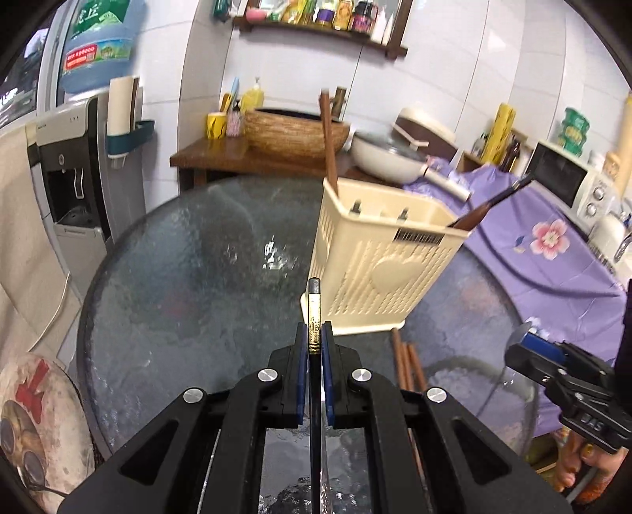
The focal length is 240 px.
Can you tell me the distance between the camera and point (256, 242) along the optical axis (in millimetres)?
374

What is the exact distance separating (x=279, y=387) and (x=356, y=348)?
20.2 cm

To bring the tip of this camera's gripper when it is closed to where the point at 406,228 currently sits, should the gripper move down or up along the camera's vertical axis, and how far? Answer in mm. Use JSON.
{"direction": "up", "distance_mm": 65}

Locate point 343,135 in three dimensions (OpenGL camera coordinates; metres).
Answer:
(0.094, 0.442, -0.732)

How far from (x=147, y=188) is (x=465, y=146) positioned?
5.079 ft

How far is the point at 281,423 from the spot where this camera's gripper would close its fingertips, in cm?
6.8

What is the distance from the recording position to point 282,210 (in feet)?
1.54

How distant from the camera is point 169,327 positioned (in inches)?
9.01

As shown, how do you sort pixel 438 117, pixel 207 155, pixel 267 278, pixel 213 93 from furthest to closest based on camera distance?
pixel 438 117 > pixel 213 93 > pixel 207 155 > pixel 267 278

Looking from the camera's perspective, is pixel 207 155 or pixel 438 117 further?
pixel 438 117

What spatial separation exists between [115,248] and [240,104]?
868mm

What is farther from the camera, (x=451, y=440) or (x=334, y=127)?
(x=334, y=127)

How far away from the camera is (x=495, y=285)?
446 mm

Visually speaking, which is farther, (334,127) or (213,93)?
(213,93)

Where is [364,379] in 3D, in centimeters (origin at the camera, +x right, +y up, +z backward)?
(1.8, -4.1, -8.0)

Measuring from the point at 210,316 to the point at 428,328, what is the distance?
0.945ft

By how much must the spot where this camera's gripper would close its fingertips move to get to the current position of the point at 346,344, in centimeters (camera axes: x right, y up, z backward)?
(3.5, -5.5, -13.6)

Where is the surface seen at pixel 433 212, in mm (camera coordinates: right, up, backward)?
(136, 61, -250)

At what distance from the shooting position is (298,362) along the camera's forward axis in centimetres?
9.5

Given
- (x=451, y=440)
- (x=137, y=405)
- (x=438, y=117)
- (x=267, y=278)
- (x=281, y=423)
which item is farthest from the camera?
(x=438, y=117)

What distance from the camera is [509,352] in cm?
12.6

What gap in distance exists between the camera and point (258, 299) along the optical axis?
0.29 m

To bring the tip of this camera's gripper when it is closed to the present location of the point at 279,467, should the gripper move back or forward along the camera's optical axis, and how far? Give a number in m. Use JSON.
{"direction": "forward", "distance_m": 0.021}

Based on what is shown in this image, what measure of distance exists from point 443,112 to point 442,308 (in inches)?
43.69

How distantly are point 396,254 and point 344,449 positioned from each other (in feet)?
0.60

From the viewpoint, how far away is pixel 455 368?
264 mm

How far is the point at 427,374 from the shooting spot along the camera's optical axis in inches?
9.94
